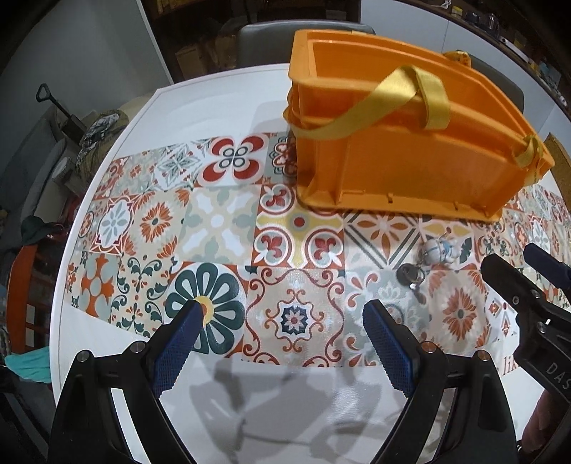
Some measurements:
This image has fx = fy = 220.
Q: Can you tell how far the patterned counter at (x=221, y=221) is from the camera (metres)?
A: 0.240
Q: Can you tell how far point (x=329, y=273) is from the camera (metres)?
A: 0.206
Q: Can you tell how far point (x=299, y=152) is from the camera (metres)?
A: 0.202
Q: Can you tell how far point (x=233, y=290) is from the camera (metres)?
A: 0.207
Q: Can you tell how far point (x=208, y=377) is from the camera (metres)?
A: 0.175
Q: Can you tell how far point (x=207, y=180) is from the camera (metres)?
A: 0.267
